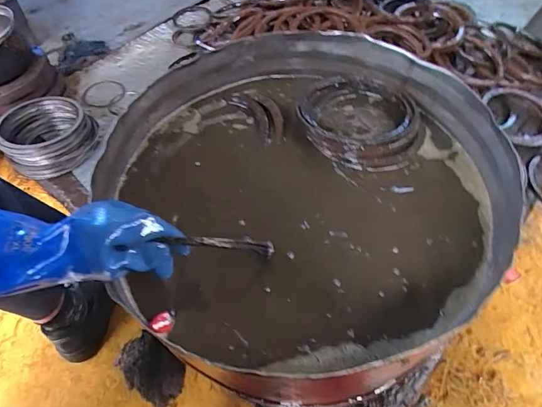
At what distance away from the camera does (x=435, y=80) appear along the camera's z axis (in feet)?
2.090

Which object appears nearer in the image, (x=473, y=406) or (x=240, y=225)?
(x=240, y=225)

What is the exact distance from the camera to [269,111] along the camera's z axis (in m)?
0.651

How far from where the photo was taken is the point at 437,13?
48.05 inches

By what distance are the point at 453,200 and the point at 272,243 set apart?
28.1 centimetres

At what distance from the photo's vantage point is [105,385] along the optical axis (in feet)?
2.329

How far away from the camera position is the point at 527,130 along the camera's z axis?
1.096 m

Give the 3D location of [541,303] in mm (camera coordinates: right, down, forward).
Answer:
(544, 199, 819)

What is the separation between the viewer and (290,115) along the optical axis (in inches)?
25.72

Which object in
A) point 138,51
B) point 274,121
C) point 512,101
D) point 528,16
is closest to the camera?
point 274,121

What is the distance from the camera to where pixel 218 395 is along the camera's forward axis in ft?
2.264

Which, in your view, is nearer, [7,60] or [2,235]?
[2,235]

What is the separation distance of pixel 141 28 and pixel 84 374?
1277 millimetres

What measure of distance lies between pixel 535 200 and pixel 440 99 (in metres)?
0.504

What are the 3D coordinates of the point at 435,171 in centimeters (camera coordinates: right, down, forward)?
(25.8, -5.4, 61.5)

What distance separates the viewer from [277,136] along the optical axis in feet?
2.060

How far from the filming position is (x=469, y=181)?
60.0cm

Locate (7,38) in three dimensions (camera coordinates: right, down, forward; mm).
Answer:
(-721, -450, 947)

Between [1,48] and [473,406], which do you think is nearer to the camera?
[473,406]

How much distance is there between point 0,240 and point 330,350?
14.56 inches

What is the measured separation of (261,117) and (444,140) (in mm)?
312

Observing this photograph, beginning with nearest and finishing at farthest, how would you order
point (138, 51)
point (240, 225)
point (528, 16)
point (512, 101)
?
point (240, 225)
point (512, 101)
point (138, 51)
point (528, 16)

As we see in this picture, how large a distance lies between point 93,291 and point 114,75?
0.830 meters
